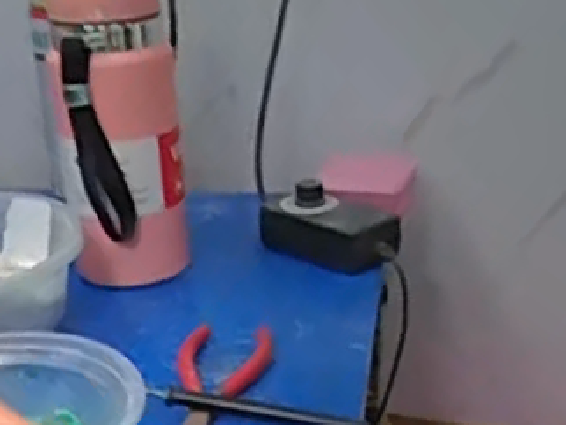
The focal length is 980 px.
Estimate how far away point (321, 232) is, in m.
0.662
